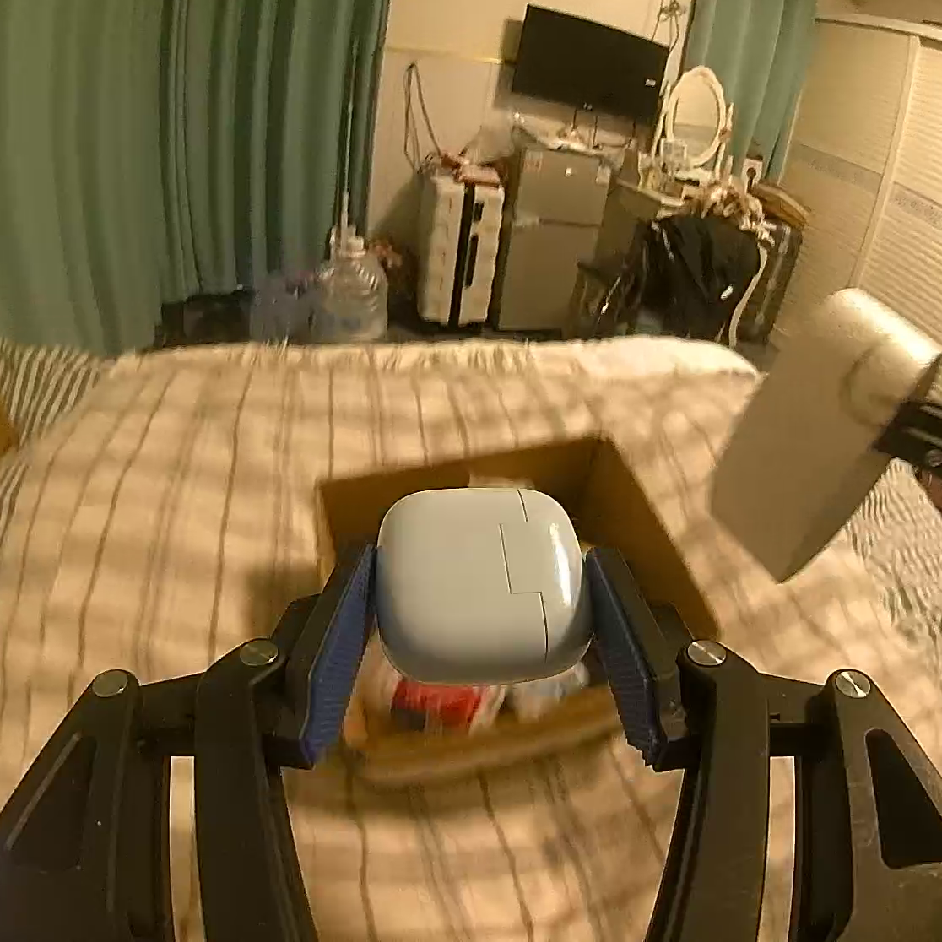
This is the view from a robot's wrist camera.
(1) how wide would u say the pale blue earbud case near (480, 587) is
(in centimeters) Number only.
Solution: 4.6
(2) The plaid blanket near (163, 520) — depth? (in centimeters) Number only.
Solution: 33.1
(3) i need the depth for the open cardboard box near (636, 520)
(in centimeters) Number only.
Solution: 35.1
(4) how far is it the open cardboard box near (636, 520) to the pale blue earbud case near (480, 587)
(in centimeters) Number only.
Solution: 27.3
